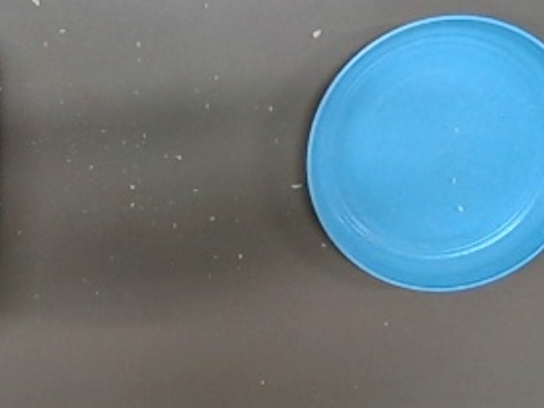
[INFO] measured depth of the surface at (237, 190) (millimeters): 563
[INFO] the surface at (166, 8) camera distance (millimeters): 521
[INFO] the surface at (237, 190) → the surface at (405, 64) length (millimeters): 149
